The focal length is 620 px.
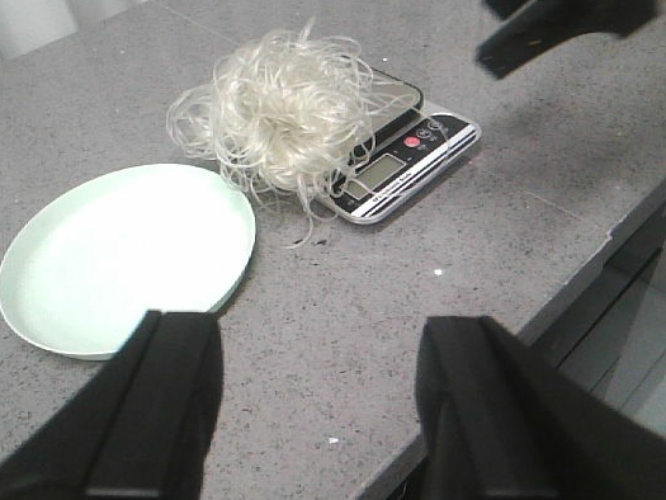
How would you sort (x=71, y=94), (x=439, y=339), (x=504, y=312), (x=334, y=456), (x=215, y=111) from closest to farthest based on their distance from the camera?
(x=439, y=339), (x=334, y=456), (x=504, y=312), (x=215, y=111), (x=71, y=94)

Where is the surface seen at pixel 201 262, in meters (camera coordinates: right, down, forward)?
(-0.096, 0.009, 0.453)

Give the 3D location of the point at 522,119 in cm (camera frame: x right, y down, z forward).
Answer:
(16.4, -11.3, 53.9)

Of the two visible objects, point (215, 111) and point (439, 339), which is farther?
point (215, 111)

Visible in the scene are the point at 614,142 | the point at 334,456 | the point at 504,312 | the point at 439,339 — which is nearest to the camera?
the point at 439,339

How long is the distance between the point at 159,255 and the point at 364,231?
0.504 feet

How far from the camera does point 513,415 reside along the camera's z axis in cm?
9.0

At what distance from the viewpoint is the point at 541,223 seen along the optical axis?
1.486 feet

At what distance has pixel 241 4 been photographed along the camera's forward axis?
2.480 ft

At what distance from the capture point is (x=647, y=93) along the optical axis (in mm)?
548

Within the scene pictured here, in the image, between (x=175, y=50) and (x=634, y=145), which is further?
(x=175, y=50)

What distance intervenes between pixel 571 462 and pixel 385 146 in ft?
1.42

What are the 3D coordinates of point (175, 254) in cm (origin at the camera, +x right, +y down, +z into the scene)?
(-11.7, 0.3, 46.1)

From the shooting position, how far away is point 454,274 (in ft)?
1.41

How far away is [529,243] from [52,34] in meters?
0.61

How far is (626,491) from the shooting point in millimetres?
68

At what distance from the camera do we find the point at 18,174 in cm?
55.4

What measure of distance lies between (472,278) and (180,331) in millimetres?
342

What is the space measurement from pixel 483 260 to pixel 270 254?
0.498ft

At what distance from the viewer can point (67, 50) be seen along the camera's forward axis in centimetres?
71.4

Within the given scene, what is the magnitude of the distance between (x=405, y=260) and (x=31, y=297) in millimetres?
264

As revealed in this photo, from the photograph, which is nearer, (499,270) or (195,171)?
(499,270)

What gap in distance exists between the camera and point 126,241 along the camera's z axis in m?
0.47
